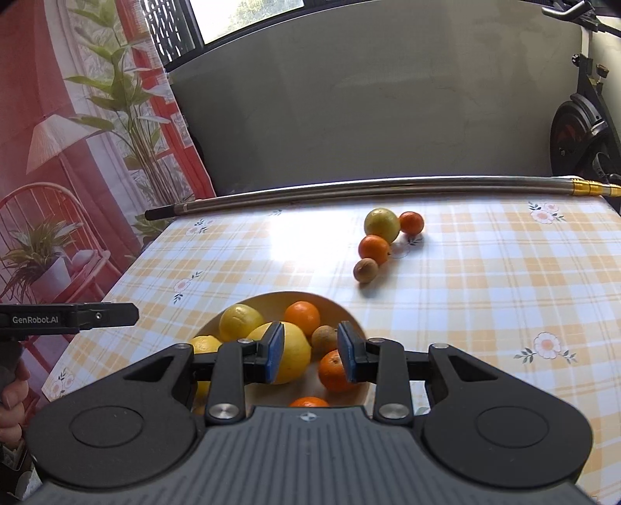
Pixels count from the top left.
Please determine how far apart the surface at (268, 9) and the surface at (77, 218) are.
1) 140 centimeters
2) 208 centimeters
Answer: 1
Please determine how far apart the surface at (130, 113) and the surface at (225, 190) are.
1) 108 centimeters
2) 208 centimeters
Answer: 1
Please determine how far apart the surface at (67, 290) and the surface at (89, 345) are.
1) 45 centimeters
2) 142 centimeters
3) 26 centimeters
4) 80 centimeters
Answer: 1
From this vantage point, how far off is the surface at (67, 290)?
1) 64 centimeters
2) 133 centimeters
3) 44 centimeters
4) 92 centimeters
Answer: 1
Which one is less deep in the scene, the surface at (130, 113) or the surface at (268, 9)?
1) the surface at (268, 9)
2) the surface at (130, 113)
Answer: 2
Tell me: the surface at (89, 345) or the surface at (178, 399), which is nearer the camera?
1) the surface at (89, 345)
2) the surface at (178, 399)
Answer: 2
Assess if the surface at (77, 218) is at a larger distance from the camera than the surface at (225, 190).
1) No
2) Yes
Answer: 1
